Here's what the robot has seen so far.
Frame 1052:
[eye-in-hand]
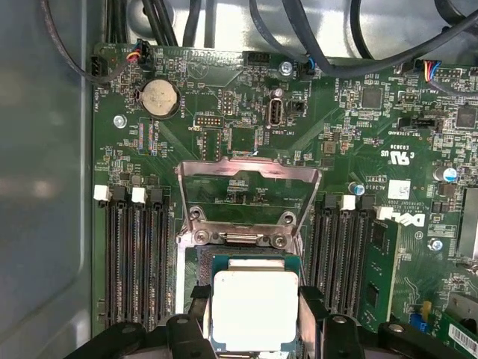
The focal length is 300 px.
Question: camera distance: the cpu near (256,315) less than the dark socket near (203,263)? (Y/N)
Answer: Y

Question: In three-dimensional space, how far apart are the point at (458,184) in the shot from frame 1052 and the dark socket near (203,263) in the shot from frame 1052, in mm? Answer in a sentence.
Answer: The distance separating the point at (458,184) in the shot from frame 1052 and the dark socket near (203,263) in the shot from frame 1052 is roughly 164 mm.

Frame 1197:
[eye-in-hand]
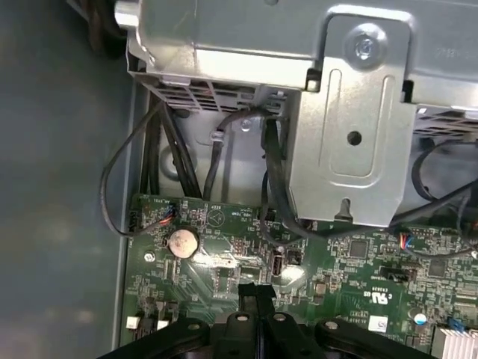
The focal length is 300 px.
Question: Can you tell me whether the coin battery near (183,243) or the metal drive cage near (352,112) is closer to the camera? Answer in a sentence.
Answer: For the coin battery near (183,243) versus the metal drive cage near (352,112), closer to the camera is the metal drive cage.

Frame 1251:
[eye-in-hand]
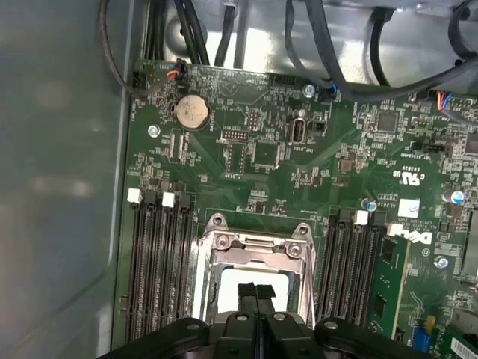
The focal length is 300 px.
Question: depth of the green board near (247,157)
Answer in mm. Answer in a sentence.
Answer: From the viewpoint of this photo, the green board near (247,157) is 192 mm away.

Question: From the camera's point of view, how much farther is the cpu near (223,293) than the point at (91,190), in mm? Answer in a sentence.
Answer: The extra depth of the cpu near (223,293) over the point at (91,190) is 32 mm.

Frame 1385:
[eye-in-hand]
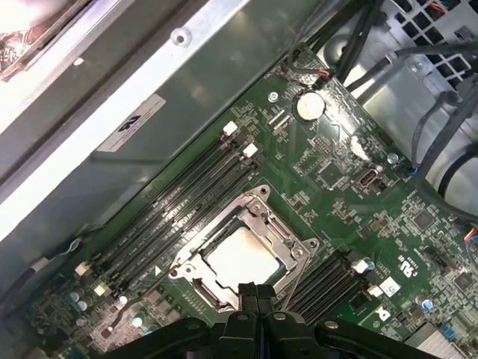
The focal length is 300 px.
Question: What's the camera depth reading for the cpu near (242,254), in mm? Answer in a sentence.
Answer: The cpu near (242,254) appears at a camera distance of 223 mm.

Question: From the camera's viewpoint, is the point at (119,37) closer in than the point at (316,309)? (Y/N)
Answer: Y

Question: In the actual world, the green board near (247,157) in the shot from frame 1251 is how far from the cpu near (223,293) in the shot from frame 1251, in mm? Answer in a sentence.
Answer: The distance of the green board near (247,157) in the shot from frame 1251 from the cpu near (223,293) in the shot from frame 1251 is about 88 mm.

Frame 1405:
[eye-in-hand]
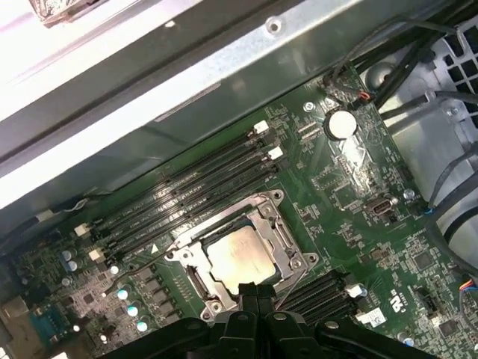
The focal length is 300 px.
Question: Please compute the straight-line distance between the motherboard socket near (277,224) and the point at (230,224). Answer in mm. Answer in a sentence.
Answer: The motherboard socket near (277,224) and the point at (230,224) are 36 mm apart.

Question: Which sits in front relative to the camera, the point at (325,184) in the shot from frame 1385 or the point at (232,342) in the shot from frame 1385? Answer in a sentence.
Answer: Between the point at (325,184) in the shot from frame 1385 and the point at (232,342) in the shot from frame 1385, the one more in the foreground is the point at (232,342) in the shot from frame 1385.

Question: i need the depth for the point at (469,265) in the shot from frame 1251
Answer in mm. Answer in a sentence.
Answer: The depth of the point at (469,265) in the shot from frame 1251 is 191 mm.

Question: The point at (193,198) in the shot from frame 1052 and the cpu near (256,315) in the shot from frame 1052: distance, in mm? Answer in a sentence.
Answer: The distance from the point at (193,198) in the shot from frame 1052 to the cpu near (256,315) in the shot from frame 1052 is 75 mm.

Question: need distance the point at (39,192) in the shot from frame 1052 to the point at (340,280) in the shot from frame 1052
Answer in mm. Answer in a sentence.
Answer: The direct distance between the point at (39,192) in the shot from frame 1052 and the point at (340,280) in the shot from frame 1052 works out to 171 mm.

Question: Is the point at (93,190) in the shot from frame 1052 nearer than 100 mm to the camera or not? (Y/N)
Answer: N

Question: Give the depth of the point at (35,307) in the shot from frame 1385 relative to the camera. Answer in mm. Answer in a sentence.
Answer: The distance from the camera to the point at (35,307) in the shot from frame 1385 is 236 mm.

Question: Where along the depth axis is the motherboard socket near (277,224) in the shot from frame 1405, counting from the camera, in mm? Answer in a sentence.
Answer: Measured from the camera, the motherboard socket near (277,224) in the shot from frame 1405 is 223 mm away.

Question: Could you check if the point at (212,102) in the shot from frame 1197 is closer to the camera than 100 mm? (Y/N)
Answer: N

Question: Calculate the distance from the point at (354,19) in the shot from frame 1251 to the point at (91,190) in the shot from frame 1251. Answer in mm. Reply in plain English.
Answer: Straight-line distance, the point at (354,19) in the shot from frame 1251 to the point at (91,190) in the shot from frame 1251: 199 mm.

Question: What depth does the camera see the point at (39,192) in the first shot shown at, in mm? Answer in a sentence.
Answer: The camera sees the point at (39,192) in the first shot shown at a depth of 135 mm.

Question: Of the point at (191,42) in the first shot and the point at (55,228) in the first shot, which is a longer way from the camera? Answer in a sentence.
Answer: Of the point at (191,42) in the first shot and the point at (55,228) in the first shot, the more remote from the camera is the point at (191,42) in the first shot.

